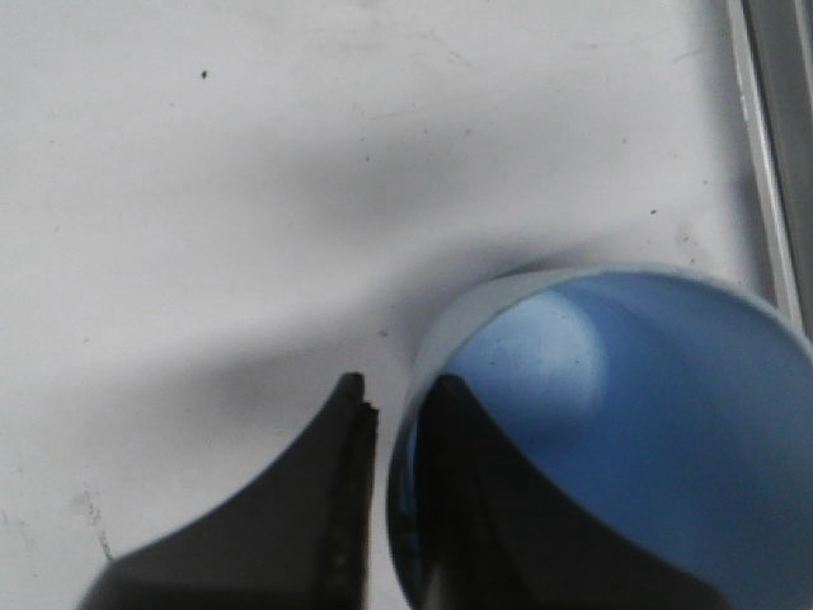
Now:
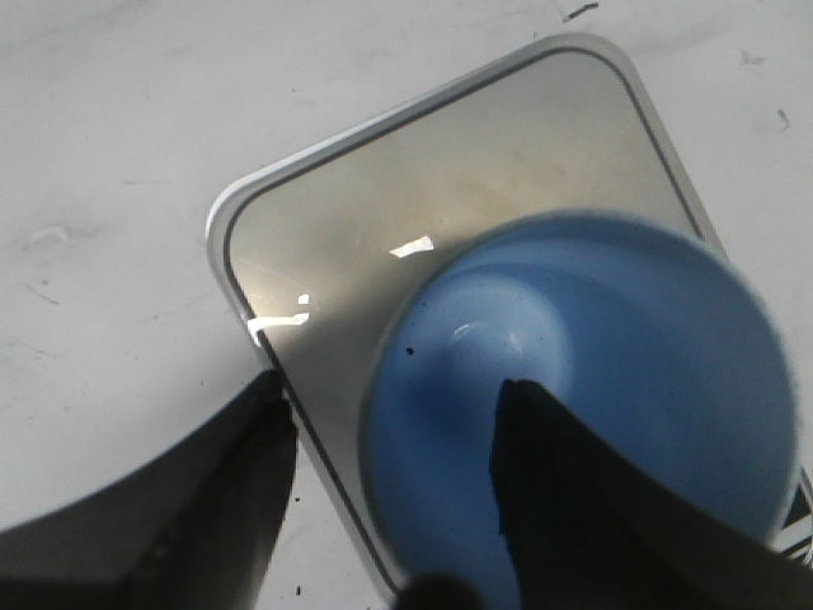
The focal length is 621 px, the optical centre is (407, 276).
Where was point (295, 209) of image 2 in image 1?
out of view
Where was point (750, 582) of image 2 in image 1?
on the gripper
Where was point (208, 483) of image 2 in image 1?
on the gripper
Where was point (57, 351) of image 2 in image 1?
[475, 62]
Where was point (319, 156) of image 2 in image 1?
out of view
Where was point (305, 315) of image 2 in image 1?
out of view
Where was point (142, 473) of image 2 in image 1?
on the gripper
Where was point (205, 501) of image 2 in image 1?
on the gripper
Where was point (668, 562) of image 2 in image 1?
on the gripper
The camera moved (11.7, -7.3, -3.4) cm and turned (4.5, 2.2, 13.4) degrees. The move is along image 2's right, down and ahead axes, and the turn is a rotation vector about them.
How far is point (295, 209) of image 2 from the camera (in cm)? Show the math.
Match in image 1: out of view, so can't triangulate
Estimated depth ≈ 18.0 cm
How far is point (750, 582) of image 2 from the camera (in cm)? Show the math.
Match in image 1: it moves with the camera, so can't triangulate
Estimated depth ≈ 6.3 cm
